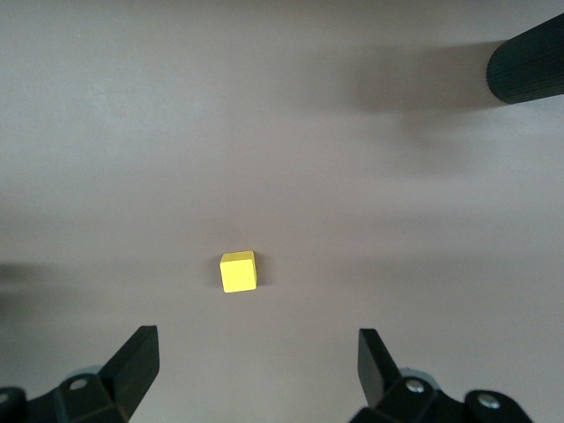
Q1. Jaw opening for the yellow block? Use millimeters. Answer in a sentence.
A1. The width of the yellow block is 56 mm.

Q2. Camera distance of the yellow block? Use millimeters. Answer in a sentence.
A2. The range from the camera to the yellow block is 518 mm.

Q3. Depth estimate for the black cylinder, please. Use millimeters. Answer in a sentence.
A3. In camera coordinates, the black cylinder has a depth of 419 mm.

